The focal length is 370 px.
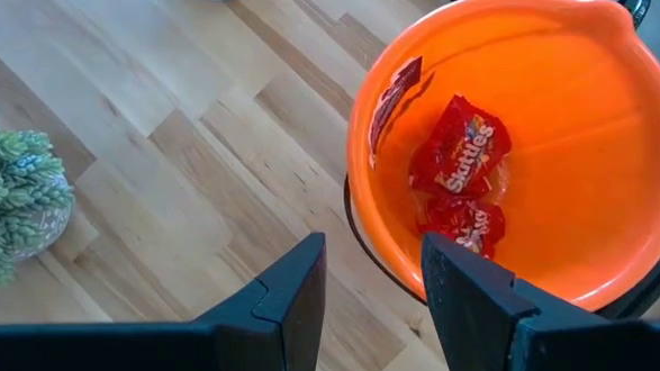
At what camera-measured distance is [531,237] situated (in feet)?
0.80

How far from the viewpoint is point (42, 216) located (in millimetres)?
266

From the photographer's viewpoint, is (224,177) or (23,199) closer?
(23,199)

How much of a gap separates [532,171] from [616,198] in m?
0.08

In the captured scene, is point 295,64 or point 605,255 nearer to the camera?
point 605,255

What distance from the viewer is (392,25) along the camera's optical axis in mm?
319

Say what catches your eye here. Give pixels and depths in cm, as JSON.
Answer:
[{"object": "orange bucket", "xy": [607, 151], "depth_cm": 20.6}]

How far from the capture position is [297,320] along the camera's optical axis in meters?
0.07

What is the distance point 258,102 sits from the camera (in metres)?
0.32

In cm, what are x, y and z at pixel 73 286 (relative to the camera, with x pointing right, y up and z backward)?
(-22.4, -8.8, -32.5)

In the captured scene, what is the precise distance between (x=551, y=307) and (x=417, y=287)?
0.11 m

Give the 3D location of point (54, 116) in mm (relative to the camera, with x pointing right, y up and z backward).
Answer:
(-248, 62, -334)

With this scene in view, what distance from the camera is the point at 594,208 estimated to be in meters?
0.21

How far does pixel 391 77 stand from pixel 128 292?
289 mm

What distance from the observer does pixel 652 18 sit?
0.30 m

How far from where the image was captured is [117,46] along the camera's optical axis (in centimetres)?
33.4

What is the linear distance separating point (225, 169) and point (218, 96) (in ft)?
0.21

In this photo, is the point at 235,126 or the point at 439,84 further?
the point at 235,126
